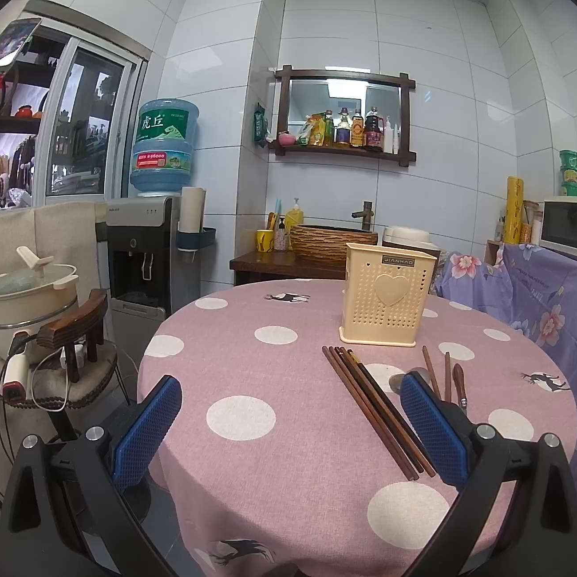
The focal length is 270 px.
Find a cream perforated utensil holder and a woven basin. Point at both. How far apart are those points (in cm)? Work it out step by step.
Cream perforated utensil holder: pixel (387, 283), depth ≈ 40.2 cm
Woven basin: pixel (315, 243), depth ≈ 104.7 cm
Offset across the image ≈ 19.7 cm
Depth offset = 104.7 - 40.2 = 64.5 cm
Total distance = √(offset across the image² + depth offset²) = √(19.7² + 64.5²) = 67.4 cm
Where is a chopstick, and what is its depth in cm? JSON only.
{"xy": [330, 353], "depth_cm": 39.4}
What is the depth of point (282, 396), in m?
0.298
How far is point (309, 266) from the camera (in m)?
1.035
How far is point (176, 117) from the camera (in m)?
0.807
